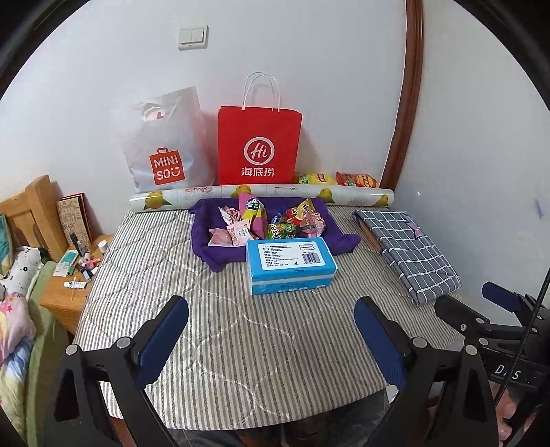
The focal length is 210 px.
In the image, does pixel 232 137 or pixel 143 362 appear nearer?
pixel 143 362

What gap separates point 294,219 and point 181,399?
1.467 feet

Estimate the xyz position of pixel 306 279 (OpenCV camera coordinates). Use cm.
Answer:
(6.2, 7.2, 37.2)

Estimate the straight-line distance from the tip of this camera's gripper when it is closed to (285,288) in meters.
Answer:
0.26

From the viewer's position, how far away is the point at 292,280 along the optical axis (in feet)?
1.20

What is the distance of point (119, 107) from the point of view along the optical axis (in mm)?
442

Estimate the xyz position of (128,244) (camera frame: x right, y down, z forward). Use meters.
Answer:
(-0.350, 0.014, 0.434)

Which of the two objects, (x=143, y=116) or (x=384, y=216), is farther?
(x=384, y=216)

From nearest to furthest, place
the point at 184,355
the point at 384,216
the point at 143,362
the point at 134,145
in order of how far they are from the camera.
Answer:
the point at 143,362 → the point at 184,355 → the point at 134,145 → the point at 384,216

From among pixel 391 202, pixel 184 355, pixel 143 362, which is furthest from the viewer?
pixel 391 202

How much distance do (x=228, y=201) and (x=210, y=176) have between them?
10.9 centimetres

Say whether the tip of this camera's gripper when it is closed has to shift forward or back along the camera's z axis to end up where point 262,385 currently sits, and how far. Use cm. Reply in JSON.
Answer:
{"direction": "forward", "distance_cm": 11.6}

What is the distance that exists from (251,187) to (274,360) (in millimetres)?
436

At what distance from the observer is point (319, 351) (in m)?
0.30

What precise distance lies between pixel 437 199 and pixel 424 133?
10.35 inches

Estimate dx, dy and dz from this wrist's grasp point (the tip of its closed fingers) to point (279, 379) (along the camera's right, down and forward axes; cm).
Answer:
(1.2, 16.8, 12.5)

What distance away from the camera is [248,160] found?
0.56 metres

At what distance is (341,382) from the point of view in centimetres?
25.3

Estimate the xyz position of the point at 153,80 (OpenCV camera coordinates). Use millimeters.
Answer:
(-358, -479, 429)

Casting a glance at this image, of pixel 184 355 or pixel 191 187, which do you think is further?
pixel 191 187

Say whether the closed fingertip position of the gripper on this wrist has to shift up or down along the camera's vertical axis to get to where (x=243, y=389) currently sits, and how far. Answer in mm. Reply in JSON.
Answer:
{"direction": "down", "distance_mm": 175}

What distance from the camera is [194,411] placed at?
0.658 ft

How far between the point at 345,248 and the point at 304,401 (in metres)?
0.34

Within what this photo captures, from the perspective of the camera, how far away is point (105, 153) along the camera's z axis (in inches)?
20.38

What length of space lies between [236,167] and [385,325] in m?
0.57

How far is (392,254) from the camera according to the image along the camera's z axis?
17.63 inches

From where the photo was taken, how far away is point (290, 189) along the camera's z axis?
1.936ft
